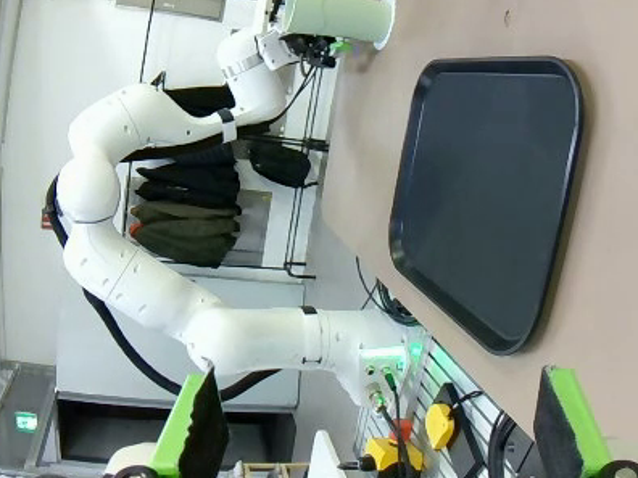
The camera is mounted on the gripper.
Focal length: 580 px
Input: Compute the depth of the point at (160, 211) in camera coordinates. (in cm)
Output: It's about 405cm away.
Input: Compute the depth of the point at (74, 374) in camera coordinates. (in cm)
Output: It's about 439cm away.
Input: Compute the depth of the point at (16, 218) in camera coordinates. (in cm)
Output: It's about 422cm away.
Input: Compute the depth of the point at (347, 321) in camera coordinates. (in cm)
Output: It's about 102cm away.
